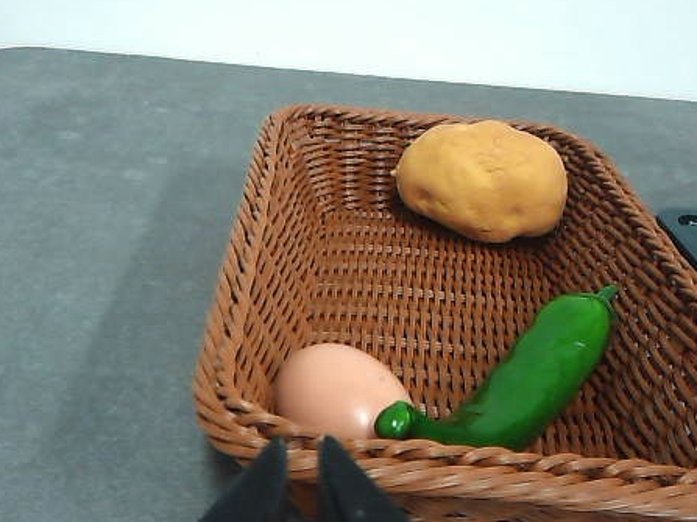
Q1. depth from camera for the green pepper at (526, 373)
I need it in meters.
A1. 0.278 meters.

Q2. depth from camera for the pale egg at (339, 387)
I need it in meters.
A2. 0.240 meters.

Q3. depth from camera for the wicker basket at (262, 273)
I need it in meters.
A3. 0.287 meters.

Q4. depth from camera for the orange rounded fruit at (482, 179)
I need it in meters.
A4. 0.381 meters.

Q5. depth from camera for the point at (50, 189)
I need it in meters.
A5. 0.439 meters.

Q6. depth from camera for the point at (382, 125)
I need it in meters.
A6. 0.438 meters.

